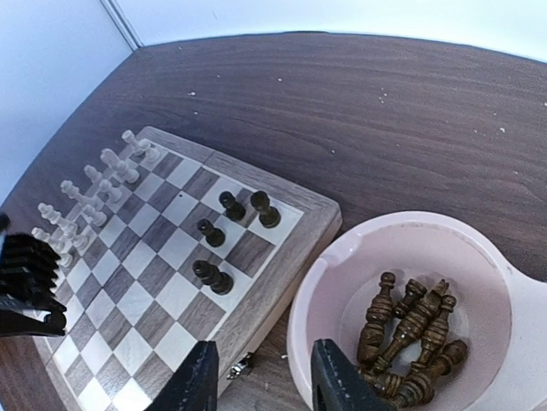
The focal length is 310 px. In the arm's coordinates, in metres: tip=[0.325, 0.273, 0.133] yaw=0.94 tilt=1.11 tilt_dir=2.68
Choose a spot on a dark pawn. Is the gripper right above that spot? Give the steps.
Dark pawn: at (270, 218)
Going straight down, the gripper lands at: (309, 369)
Offset right in the image ≈ -0.025 m
Offset up in the image ≈ 0.113 m
Image right, in the arm's axes = (cos(yaw), sin(yaw)) = (cos(0.94), sin(0.94)) = (0.590, 0.808)
Image up, in the arm's axes = (-sin(yaw), cos(yaw)) = (-0.808, 0.590)
Move = offset right · image right + offset up · image up = -0.025 · (0.590, 0.808) + 0.113 · (-0.808, 0.590) = (-0.106, 0.046) m
Goal = tip + move = (0.325, 0.273) + (-0.106, 0.046) = (0.219, 0.319) m
Distance to move = √((-0.106)² + 0.046²) = 0.116 m
Lined up (within 0.02 m)? 0.116 ≥ 0.02, so no
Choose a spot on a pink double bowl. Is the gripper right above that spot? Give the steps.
Pink double bowl: at (499, 317)
Going straight down, the gripper lands at: (309, 369)
Offset right in the image ≈ 0.114 m
Offset up in the image ≈ 0.008 m
Image right, in the arm's axes = (cos(yaw), sin(yaw)) = (cos(0.94), sin(0.94)) = (0.590, 0.808)
Image up, in the arm's axes = (-sin(yaw), cos(yaw)) = (-0.808, 0.590)
Move = offset right · image right + offset up · image up = 0.114 · (0.590, 0.808) + 0.008 · (-0.808, 0.590) = (0.061, 0.097) m
Goal = tip + move = (0.325, 0.273) + (0.061, 0.097) = (0.386, 0.370) m
Distance to move = √(0.061² + 0.097²) = 0.115 m
Lined up (within 0.02 m)? 0.115 ≥ 0.02, so no
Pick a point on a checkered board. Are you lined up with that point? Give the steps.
Checkered board: at (140, 310)
Going straight down, the gripper lands at: (309, 369)
Offset right in the image ≈ -0.140 m
Offset up in the image ≈ 0.051 m
Image right, in the arm's axes = (cos(yaw), sin(yaw)) = (cos(0.94), sin(0.94)) = (0.590, 0.808)
Image up, in the arm's axes = (-sin(yaw), cos(yaw)) = (-0.808, 0.590)
Move = offset right · image right + offset up · image up = -0.140 · (0.590, 0.808) + 0.051 · (-0.808, 0.590) = (-0.124, -0.083) m
Goal = tip + move = (0.325, 0.273) + (-0.124, -0.083) = (0.201, 0.190) m
Distance to move = √((-0.124)² + (-0.083)²) = 0.149 m
Lined up (within 0.02 m)? 0.149 ≥ 0.02, so no
